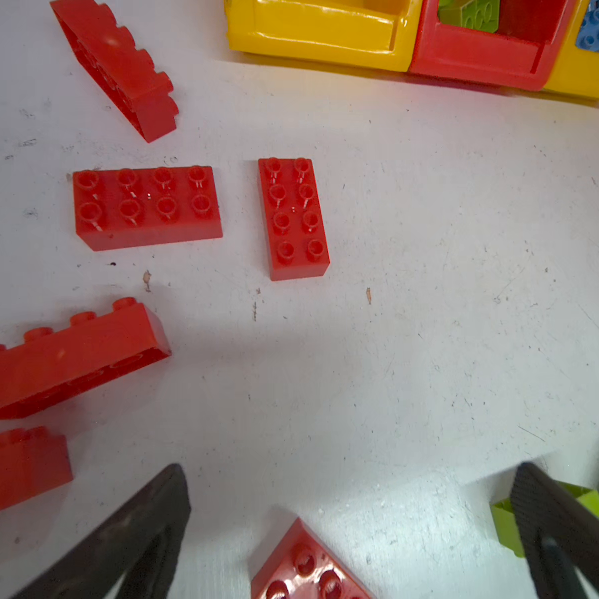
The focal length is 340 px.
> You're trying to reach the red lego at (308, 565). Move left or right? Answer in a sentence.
With respect to the fingers, the red lego at (308, 565) is located on the left.
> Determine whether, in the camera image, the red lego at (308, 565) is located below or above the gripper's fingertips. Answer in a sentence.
In the camera image, the red lego at (308, 565) is below the gripper's fingertips.
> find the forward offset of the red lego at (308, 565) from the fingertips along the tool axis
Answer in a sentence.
Measured along the approach axis, the fingertips are short of the red lego at (308, 565) by 0.019m.
